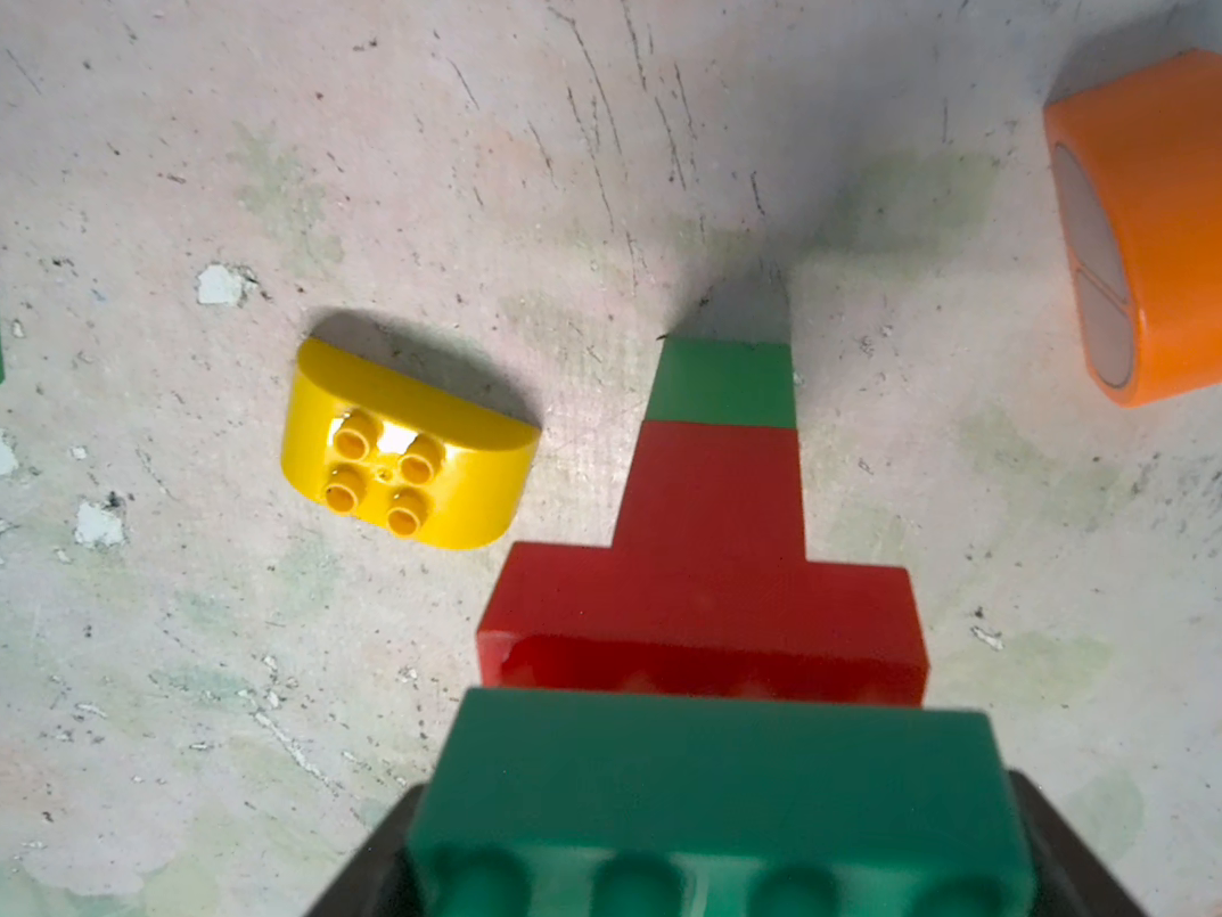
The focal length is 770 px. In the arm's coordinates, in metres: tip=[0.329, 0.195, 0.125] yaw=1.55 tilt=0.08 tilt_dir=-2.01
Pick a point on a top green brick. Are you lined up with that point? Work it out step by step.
Top green brick: at (718, 788)
Where the gripper would land: (701, 809)
Offset right in the picture ≈ 0.002 m
Offset up in the picture ≈ 0.019 m
Picture right, in the arm's axes = (cos(yaw), sin(yaw)) = (cos(1.55), sin(1.55)) = (0.021, 1.000)
Picture up, in the arm's axes = (-sin(yaw), cos(yaw)) = (-1.000, 0.021)
Move = offset right · picture right + offset up · picture up = 0.002 · (0.021, 1.000) + 0.019 · (-1.000, 0.021) = (-0.019, 0.002) m
New position = tip + move = (0.329, 0.195) + (-0.019, 0.002) = (0.310, 0.197) m
Length of the move = √((-0.019)² + 0.002²) = 0.019 m
Lined up (within 0.02 m)? 0.019 < 0.02, so yes
